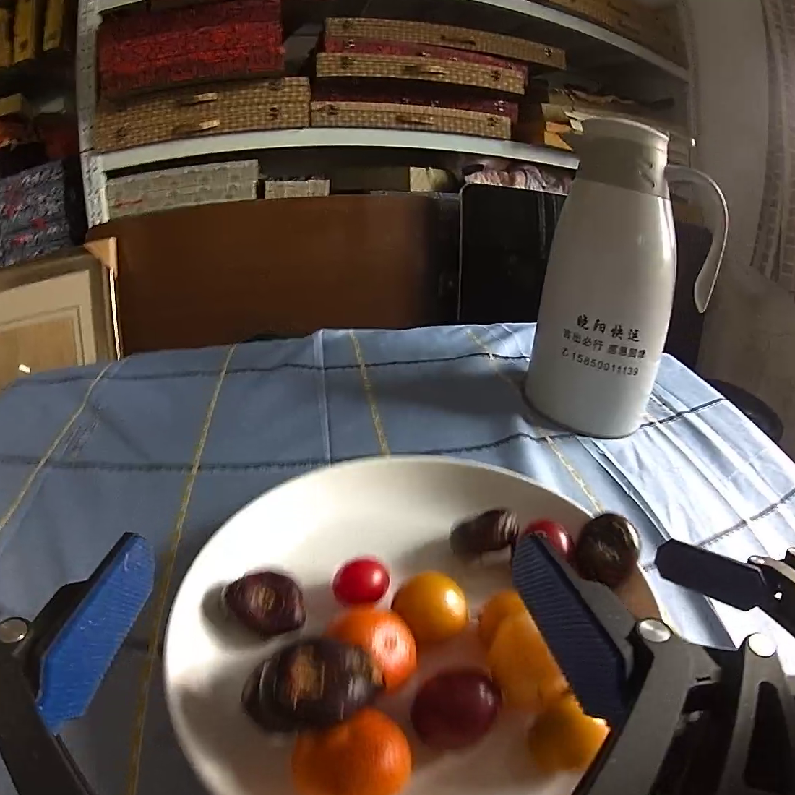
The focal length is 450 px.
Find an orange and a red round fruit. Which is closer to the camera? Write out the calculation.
Orange: pixel (357, 762), depth: about 12.2 cm
Red round fruit: pixel (361, 582), depth: about 21.7 cm
Compare the depths: 12.2 < 21.7
Answer: orange
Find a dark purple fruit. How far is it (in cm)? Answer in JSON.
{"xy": [268, 606], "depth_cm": 20.8}
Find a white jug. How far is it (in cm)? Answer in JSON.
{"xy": [606, 305], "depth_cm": 32.5}
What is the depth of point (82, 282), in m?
0.94
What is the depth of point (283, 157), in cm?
103.0
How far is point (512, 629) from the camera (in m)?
0.16
